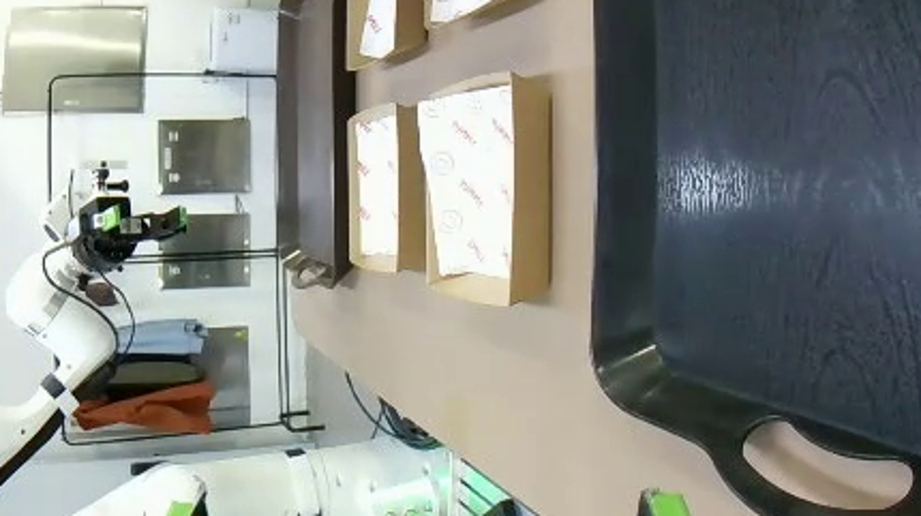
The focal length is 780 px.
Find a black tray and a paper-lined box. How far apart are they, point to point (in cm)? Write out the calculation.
Black tray: pixel (303, 35), depth ≈ 99.2 cm
Paper-lined box: pixel (384, 135), depth ≈ 67.7 cm
Difference in the image plane ≈ 24.2 cm
Depth difference = 99.2 − 67.7 = 31.5 cm
Distance = √(difference in the image plane² + depth difference²) = √(24.2² + 31.5²) = 39.7 cm
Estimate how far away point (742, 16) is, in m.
0.302
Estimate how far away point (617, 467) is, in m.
0.413
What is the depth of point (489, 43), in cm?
52.4
